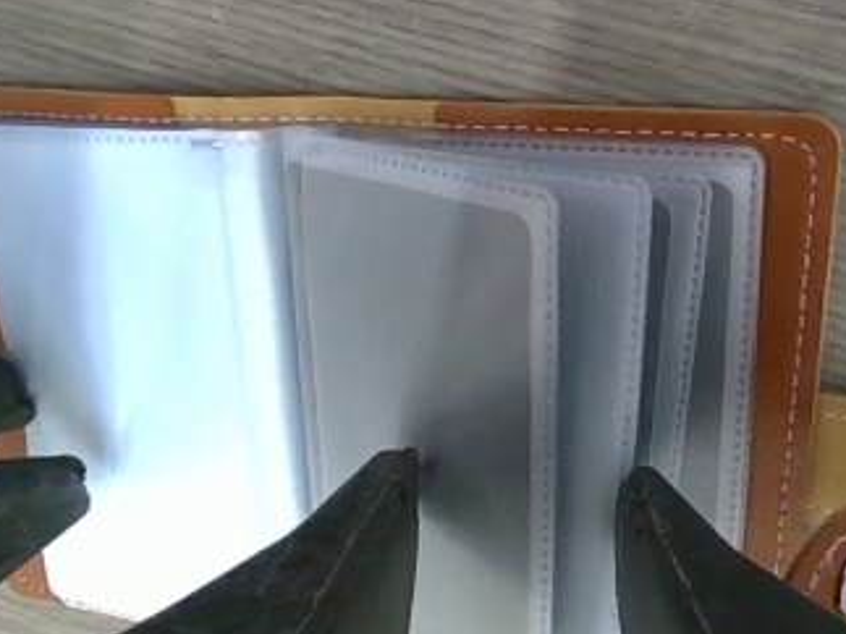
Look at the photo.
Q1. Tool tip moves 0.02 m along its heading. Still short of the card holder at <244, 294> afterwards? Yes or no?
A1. Yes.

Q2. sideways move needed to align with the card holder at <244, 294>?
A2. Left by 0.044 m.

